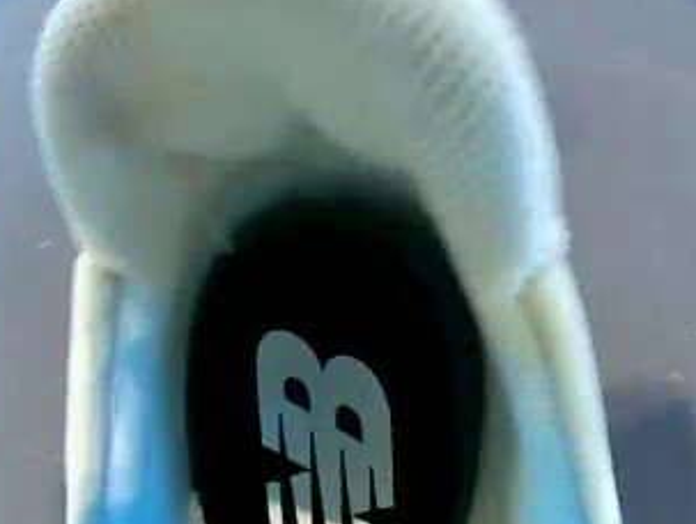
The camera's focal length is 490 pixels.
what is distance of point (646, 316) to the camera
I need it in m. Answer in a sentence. Its depth is about 0.136 metres.
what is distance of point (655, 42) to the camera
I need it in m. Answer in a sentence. Its depth is about 0.168 metres.
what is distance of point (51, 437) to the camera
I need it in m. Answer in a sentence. Its depth is about 0.141 metres.
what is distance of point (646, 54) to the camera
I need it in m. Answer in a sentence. Its depth is about 0.166 metres.
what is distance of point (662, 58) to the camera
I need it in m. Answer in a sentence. Its depth is about 0.165 metres.
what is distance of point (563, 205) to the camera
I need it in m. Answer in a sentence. Its depth is about 0.148 metres.
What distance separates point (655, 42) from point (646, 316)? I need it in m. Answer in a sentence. The distance is about 0.128 metres.
